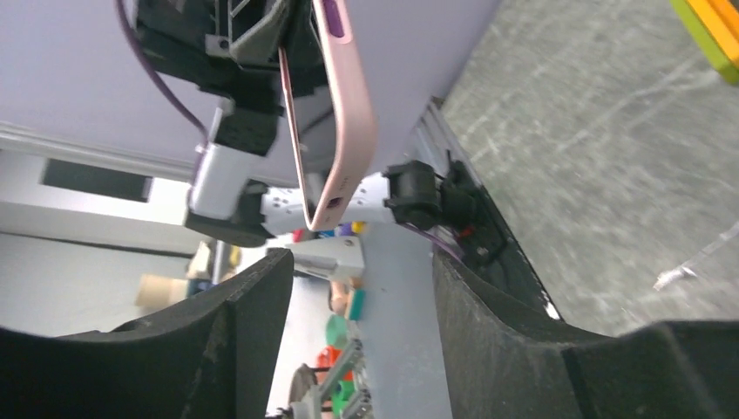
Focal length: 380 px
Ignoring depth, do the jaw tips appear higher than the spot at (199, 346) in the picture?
Yes
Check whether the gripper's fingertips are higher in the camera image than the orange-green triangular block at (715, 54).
No
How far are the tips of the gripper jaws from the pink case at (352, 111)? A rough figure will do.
Around 0.06 metres
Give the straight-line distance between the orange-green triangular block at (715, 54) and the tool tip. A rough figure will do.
Around 0.36 metres
